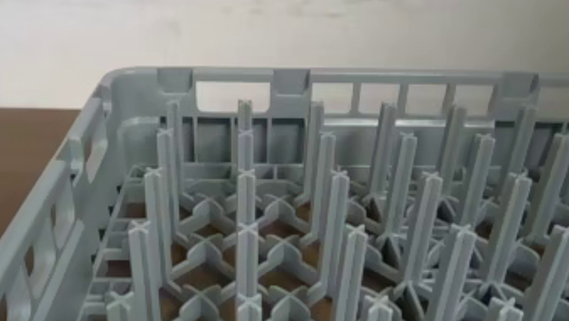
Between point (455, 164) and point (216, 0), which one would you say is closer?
point (455, 164)

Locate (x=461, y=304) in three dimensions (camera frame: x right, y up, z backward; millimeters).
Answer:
(106, -88, -340)

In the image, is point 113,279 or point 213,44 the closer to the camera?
point 113,279

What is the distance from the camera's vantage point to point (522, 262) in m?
0.392

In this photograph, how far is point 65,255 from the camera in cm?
29.7

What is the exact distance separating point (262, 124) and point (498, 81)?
0.202 metres

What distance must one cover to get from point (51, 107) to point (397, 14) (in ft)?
1.319

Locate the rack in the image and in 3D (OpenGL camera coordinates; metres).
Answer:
[379, 205], at (0.075, -0.036, -0.449)

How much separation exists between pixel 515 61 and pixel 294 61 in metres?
0.247

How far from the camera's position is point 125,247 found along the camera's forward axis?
1.254ft

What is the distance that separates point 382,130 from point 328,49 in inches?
7.38

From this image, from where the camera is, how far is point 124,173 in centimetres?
44.8

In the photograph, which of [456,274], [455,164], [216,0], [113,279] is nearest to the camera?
[456,274]

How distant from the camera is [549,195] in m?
0.406

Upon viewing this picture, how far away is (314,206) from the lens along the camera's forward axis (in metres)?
0.406

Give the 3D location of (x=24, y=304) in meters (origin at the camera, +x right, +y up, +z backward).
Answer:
(-0.125, -0.069, -0.252)

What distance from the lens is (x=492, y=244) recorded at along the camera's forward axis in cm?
36.6

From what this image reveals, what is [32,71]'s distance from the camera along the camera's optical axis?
1.957 ft
